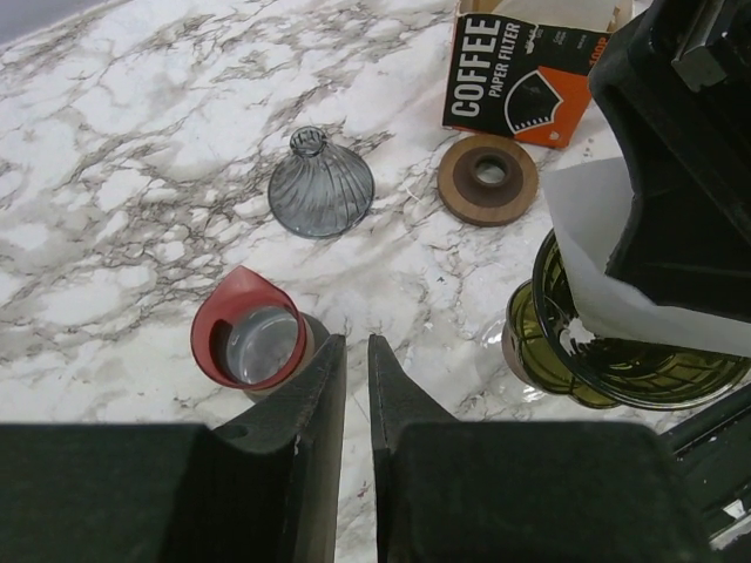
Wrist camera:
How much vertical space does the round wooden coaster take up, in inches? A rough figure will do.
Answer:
1 inch
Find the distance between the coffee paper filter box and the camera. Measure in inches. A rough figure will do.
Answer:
16 inches
